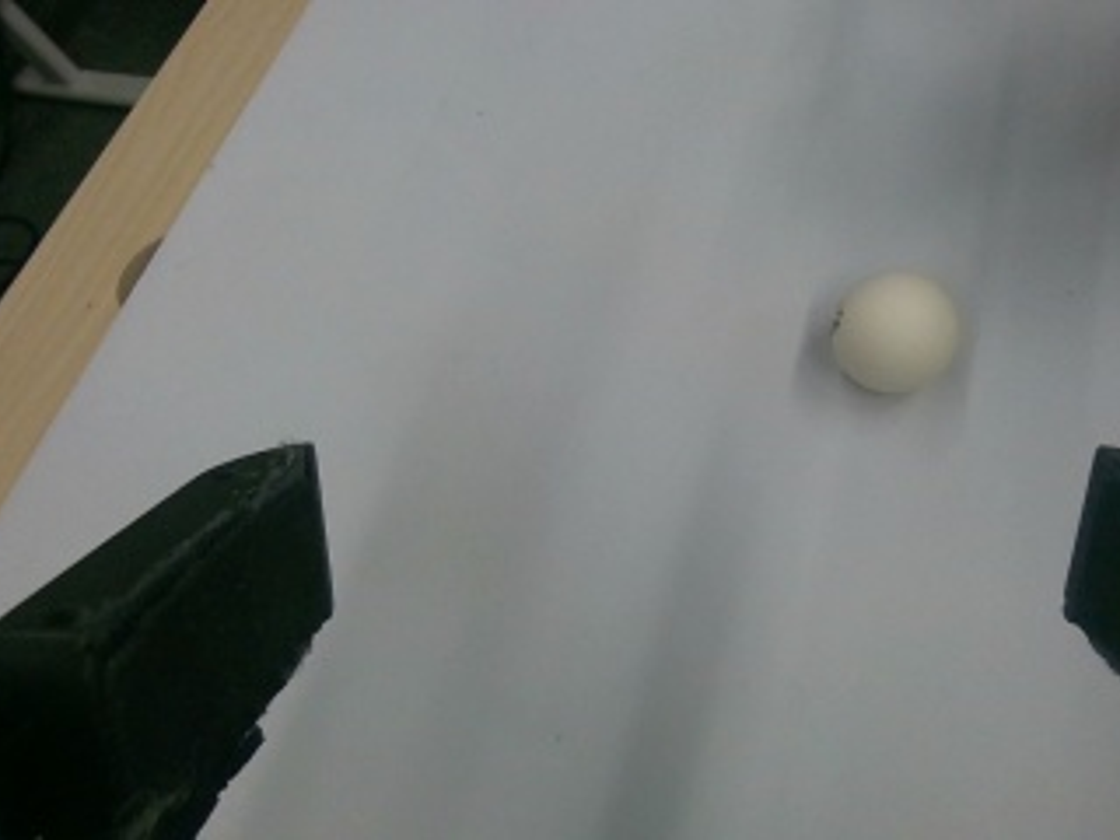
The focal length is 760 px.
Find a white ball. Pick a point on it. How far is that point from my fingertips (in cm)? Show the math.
Where the fingertips would meet: at (695, 470), depth ≈ 11.4 cm
White ball: at (894, 334), depth ≈ 23.5 cm
Forward = object depth − fingertip depth = 23.5 − 11.4 = 12.1 cm
Right of the fingertips ≈ 7.2 cm
Down from the fingertips ≈ -3.4 cm
Distance = √(forward² + right² + down²) = √(12.1² + 7.2² + (-3.4)²) = 14.5 cm
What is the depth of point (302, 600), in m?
0.080
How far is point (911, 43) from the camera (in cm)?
32.8
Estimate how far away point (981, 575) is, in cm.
23.6
